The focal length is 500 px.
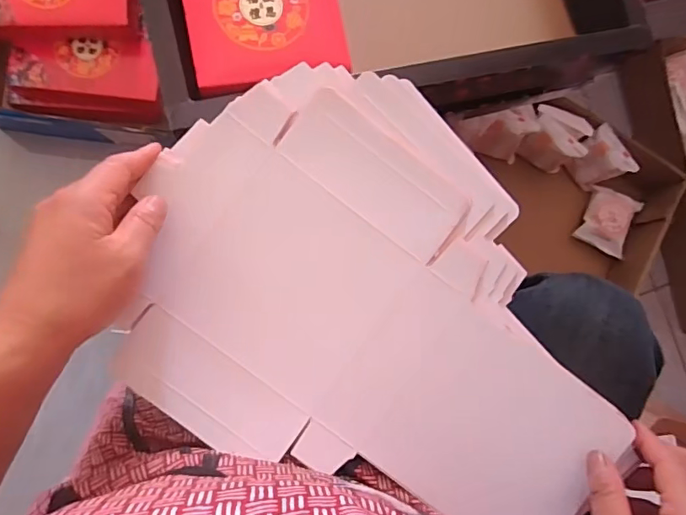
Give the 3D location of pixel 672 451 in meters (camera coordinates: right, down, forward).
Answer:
(0.208, 0.122, 0.315)

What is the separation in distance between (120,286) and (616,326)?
32.4cm

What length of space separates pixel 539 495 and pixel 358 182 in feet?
0.805

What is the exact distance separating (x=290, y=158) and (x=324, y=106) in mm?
42

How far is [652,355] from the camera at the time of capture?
36.7cm

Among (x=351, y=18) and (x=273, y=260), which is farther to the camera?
(x=351, y=18)

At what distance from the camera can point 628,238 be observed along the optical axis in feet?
2.605

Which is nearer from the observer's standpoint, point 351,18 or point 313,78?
point 313,78

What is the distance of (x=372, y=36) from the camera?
0.644 metres

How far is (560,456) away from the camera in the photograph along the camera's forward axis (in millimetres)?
339

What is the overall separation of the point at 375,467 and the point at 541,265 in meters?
0.636

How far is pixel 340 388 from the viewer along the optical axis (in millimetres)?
340

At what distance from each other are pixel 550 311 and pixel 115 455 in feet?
1.075

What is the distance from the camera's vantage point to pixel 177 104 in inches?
15.60

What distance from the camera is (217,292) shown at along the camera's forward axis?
1.101ft

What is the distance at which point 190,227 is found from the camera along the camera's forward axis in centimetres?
32.6

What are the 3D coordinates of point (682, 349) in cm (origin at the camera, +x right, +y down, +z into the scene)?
(56.4, 15.3, 83.4)

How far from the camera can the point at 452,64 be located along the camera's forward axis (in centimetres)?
43.6

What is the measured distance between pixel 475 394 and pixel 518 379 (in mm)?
31

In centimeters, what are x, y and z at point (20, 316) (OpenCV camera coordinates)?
(-15.3, 2.8, 23.8)

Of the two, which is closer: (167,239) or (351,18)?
(167,239)
